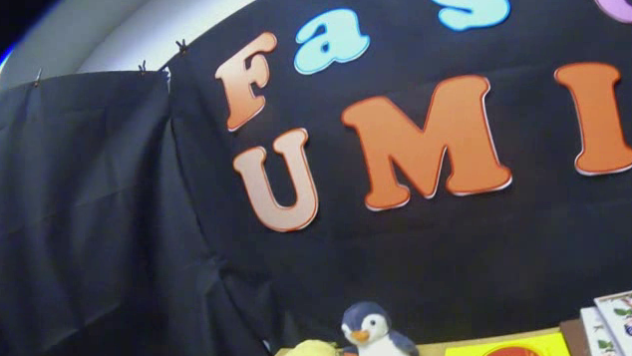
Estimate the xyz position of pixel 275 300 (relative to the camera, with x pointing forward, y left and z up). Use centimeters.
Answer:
(110.8, 16.6, -48.9)

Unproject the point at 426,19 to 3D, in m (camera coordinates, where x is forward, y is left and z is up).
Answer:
(0.712, -0.226, 0.478)

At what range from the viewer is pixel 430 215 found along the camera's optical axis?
72.7 centimetres

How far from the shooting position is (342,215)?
0.868m

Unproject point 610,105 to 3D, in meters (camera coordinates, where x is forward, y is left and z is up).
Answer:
(0.483, -0.590, 0.236)

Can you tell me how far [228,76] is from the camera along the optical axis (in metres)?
1.120

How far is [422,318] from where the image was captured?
2.448 feet

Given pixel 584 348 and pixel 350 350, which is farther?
pixel 350 350

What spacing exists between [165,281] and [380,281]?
30.94 inches

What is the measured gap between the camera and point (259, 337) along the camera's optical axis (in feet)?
3.580

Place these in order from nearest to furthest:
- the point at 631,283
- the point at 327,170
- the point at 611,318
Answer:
the point at 611,318, the point at 631,283, the point at 327,170

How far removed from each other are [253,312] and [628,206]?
4.004 feet

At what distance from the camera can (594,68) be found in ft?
1.630

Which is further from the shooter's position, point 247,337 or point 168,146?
point 168,146

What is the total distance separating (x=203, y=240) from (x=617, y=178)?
129.8 centimetres

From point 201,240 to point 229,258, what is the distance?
136 millimetres

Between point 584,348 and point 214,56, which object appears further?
point 214,56

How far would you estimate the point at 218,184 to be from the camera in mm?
1163

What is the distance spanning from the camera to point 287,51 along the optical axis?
37.88 inches

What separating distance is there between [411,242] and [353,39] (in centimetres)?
64.6

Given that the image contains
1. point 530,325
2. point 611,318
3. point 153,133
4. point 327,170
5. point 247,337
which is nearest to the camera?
point 611,318

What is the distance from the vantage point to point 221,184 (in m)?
1.153

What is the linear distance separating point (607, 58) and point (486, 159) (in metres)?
0.422
